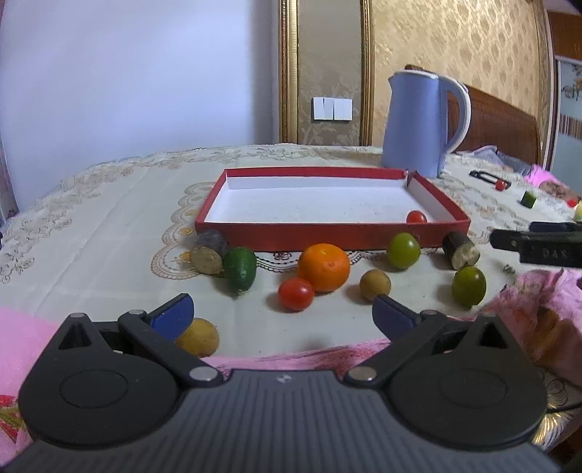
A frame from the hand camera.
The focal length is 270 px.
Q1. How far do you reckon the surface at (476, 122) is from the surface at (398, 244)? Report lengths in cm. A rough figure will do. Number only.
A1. 149

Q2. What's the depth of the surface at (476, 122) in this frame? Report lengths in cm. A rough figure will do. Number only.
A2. 117

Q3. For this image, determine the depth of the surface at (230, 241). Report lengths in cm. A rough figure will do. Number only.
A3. 26

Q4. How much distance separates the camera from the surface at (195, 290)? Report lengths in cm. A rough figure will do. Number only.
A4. 22

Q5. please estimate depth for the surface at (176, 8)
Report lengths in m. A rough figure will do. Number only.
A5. 0.69

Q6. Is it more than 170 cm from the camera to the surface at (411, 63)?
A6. no

